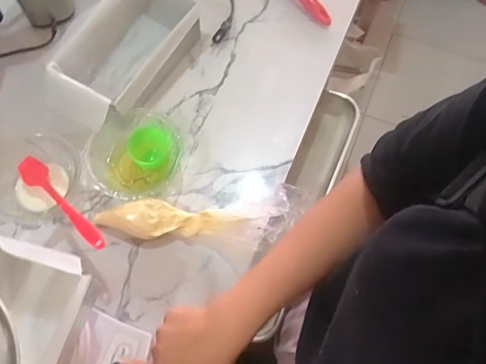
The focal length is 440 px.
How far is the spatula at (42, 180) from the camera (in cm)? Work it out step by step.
Opposite edges: (20, 162), (105, 241)
Real span ≈ 13.8 cm
Span in the image = √((105 - 20)² + (241 - 162)²) = 116 px
Distance from the camera = focal length · real span / span in the image = 440 · 13.8 / 116 = 52.3 cm
